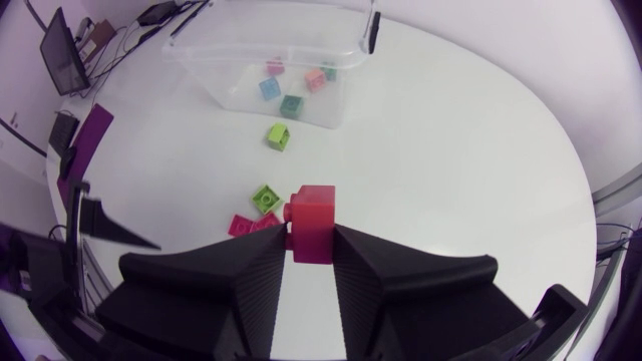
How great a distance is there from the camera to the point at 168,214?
0.339 m

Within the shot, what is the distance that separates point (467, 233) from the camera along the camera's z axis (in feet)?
0.909

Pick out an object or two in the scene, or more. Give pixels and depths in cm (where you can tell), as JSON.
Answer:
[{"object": "clear plastic container", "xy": [345, 49]}, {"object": "red duplo brick", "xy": [313, 221], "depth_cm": 9.9}]

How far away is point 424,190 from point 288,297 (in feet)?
0.819

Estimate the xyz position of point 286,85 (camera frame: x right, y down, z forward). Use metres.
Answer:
(-0.033, -0.107, 0.278)

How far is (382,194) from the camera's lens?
1.039 ft

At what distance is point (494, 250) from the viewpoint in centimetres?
25.9

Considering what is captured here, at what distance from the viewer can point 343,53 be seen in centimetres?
19.0

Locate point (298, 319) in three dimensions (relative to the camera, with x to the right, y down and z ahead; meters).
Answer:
(-0.018, 0.205, 0.262)

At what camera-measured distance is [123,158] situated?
40.2cm

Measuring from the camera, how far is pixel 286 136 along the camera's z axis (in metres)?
0.360

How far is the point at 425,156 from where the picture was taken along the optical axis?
33.0 cm

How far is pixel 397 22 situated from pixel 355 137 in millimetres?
380

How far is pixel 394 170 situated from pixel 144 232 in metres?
0.450

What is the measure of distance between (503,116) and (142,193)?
74.9cm

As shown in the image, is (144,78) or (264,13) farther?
(144,78)

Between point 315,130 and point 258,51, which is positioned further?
point 315,130

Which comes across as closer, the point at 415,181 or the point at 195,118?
the point at 415,181
